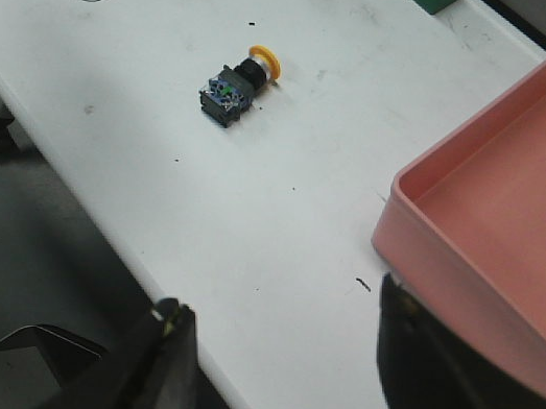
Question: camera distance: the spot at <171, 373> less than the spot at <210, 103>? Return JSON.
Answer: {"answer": true}

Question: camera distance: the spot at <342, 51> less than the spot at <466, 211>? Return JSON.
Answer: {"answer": false}

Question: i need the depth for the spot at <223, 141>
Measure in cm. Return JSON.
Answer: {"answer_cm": 46.7}

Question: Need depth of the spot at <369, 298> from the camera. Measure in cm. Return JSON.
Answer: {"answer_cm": 41.6}

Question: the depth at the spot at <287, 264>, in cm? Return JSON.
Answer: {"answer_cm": 42.1}

